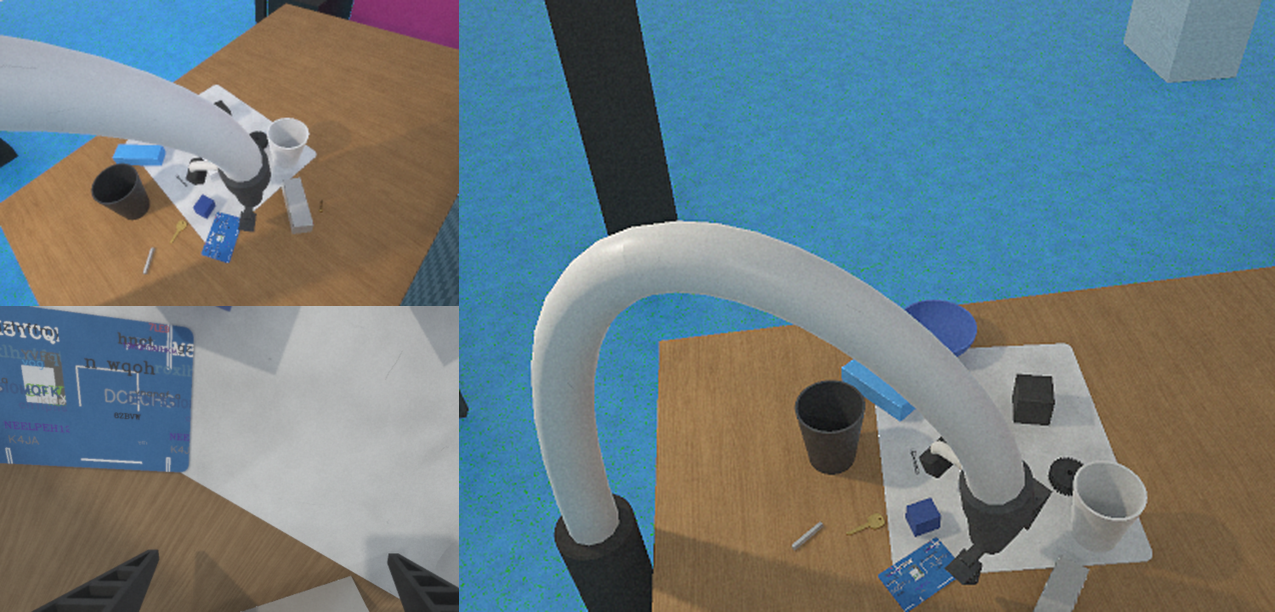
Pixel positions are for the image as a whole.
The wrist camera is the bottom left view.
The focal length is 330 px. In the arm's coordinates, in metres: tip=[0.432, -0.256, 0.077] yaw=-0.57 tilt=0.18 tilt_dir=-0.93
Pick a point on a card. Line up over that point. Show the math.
Card: pixel (93, 391)
Spot straight below the gripper: (262, 512)
Error right in the image ≈ -0.059 m
Error up in the image ≈ 0.055 m
Image right, in the arm's axes = (cos(yaw), sin(yaw)) = (cos(-0.57), sin(-0.57)) = (0.842, -0.540)
Image up, in the arm's axes = (-sin(yaw), cos(yaw)) = (0.540, 0.842)
Move = error right * image right + error up * image up = -0.059 * (0.842, -0.540) + 0.055 * (0.540, 0.842) = (-0.020, 0.078) m
New position = tip + move = (0.432, -0.256) + (-0.020, 0.078) = (0.412, -0.178) m
Length of the move = sqrt((-0.020)^2 + 0.078^2) = 0.081 m
Lined up before the move (within 0.02 m)? 0.081 >= 0.02, so no
